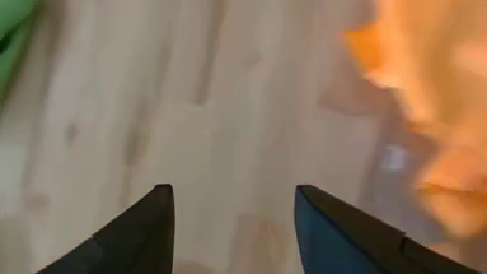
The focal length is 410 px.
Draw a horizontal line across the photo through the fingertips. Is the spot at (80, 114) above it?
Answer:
Yes.
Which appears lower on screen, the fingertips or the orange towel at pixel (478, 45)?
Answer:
The fingertips.
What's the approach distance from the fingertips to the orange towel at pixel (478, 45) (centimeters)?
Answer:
9.7 centimeters.
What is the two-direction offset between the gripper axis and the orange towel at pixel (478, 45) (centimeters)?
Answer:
Right 12.0 centimeters and up 2.8 centimeters.
